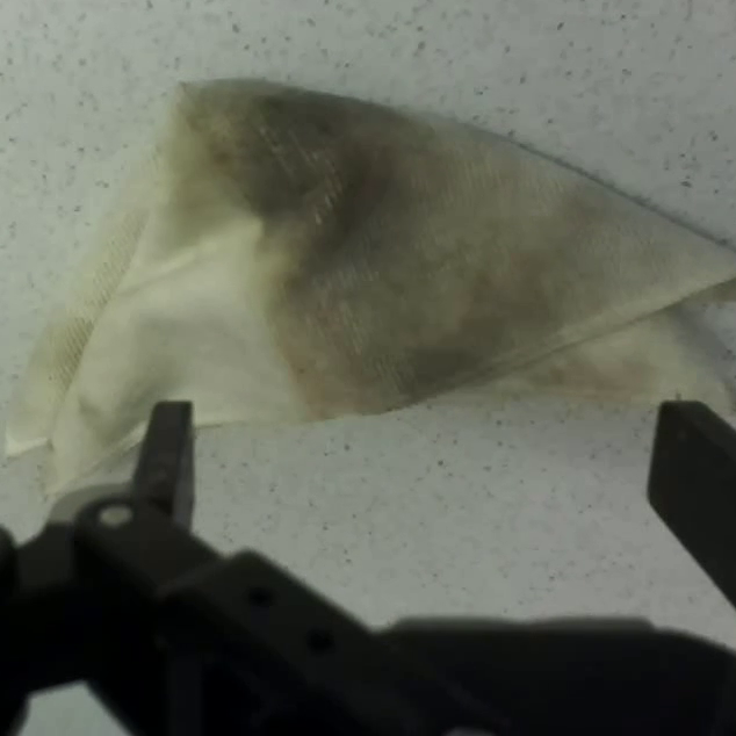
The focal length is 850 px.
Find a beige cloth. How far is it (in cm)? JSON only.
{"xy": [356, 264], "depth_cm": 25.0}
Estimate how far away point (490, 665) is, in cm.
9.0
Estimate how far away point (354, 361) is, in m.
0.259
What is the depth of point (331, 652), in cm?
8.4
